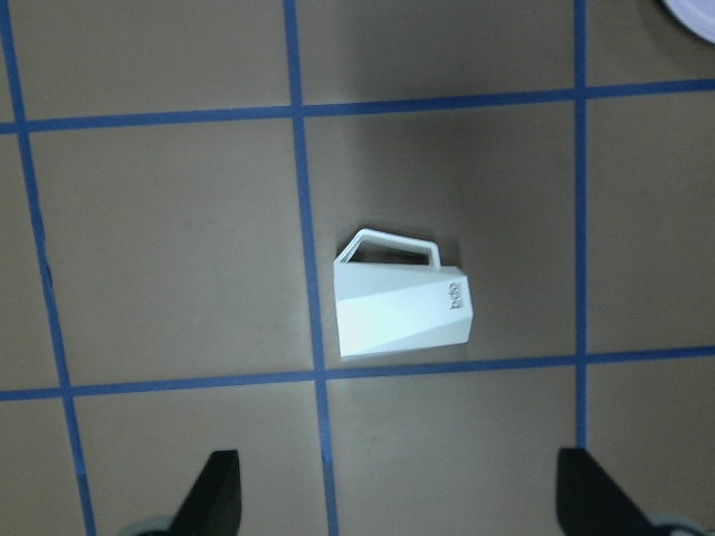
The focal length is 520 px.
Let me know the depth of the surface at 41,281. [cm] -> The surface at 41,281 sits about 46.2 centimeters away.
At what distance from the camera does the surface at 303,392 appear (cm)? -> Close to 48.2 centimeters.
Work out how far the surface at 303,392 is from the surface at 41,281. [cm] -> They're about 25.5 centimeters apart.
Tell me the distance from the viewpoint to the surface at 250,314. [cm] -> Around 46.8 centimeters.
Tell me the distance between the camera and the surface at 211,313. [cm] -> Roughly 46.8 centimeters from the viewpoint.
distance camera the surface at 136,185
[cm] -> 44.8 centimeters.
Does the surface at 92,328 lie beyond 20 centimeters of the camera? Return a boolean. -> True
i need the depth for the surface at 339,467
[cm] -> About 49.6 centimeters.
